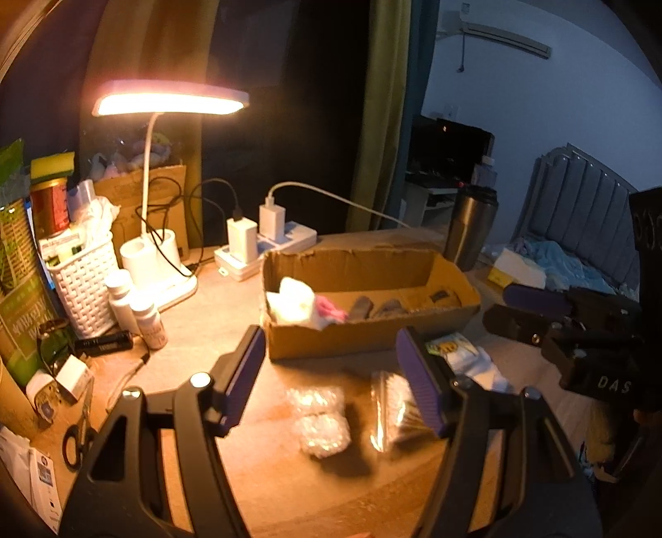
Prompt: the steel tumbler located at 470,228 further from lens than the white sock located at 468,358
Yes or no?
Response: Yes

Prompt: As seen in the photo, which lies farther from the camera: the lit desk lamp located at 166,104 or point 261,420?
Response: Point 261,420 is the more distant one.

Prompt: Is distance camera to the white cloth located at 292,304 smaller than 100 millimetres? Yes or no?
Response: No

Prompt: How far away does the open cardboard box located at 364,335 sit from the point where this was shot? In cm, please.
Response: Around 25.2 centimetres.

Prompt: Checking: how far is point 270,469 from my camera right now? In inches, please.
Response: Maybe 6.2 inches.

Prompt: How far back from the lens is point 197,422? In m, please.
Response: The camera is 0.055 metres from point 197,422.

